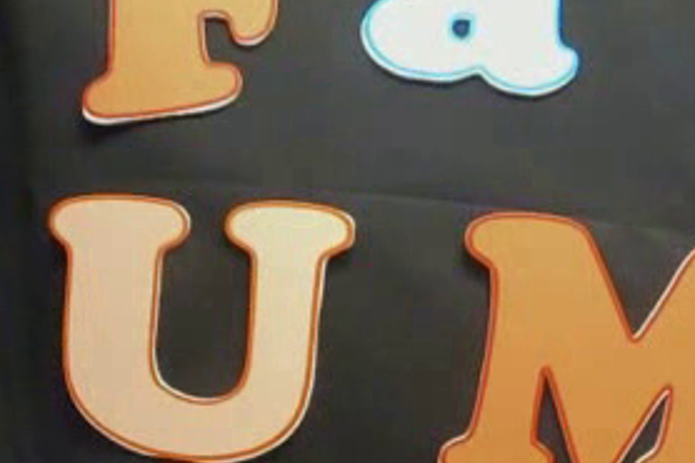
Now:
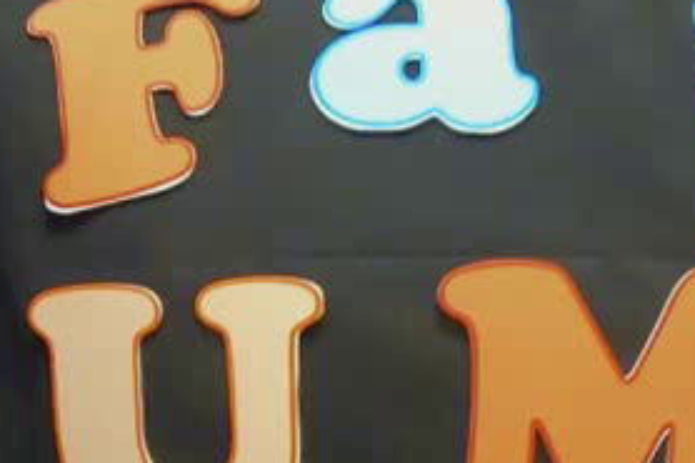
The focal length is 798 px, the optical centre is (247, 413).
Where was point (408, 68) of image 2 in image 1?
[457, 26]
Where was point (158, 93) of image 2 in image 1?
[210, 21]
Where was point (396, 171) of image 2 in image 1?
[434, 119]
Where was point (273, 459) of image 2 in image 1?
[285, 382]
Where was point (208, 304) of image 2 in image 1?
[238, 223]
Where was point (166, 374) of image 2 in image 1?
[185, 288]
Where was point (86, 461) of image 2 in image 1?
[91, 370]
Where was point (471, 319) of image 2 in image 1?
[494, 264]
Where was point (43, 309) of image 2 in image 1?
[67, 214]
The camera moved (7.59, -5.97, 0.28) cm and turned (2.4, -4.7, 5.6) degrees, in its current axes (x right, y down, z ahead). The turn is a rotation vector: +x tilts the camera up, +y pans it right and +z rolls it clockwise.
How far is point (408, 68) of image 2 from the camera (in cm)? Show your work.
Match in image 1: (457, 26)
Lens distortion: too large to triangulate
Depth by eye ≈ 74.8 cm
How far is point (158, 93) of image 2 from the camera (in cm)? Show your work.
Match in image 1: (210, 21)
Lens distortion: too large to triangulate
Depth by eye ≈ 81.3 cm
